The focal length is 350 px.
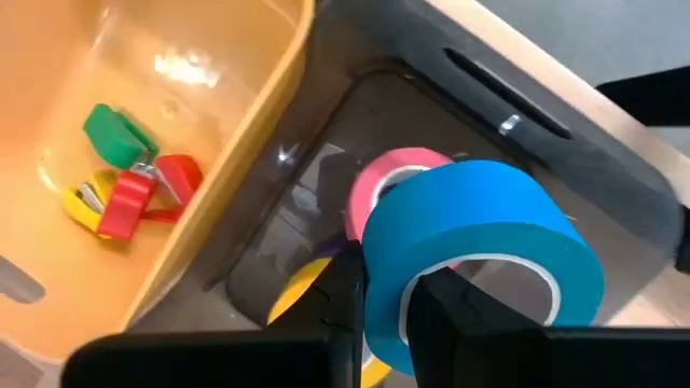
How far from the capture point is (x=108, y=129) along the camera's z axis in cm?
18.9

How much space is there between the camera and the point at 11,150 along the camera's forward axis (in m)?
0.200

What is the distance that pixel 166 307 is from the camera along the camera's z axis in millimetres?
230

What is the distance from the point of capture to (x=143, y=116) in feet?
0.676

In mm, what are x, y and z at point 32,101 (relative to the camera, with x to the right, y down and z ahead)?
(-181, -52, 196)

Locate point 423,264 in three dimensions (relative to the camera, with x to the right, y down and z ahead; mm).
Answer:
(17, 17, 82)

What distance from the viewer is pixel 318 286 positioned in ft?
0.244

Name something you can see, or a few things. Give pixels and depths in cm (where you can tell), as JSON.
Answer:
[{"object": "pink roll", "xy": [394, 177]}, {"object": "blue tape roll", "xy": [473, 253], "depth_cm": 8.0}]

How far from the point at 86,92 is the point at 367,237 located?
21.0 cm

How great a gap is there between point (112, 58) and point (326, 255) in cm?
17.0

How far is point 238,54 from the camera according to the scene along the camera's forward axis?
0.627 ft

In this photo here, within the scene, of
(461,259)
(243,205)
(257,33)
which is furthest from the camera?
(243,205)

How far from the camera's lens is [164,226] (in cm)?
21.4

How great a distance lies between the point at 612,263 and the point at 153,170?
0.260m

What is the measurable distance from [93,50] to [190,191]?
0.101 metres

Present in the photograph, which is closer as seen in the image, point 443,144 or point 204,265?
point 443,144

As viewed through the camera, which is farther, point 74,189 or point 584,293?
point 74,189

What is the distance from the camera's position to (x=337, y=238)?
206 millimetres
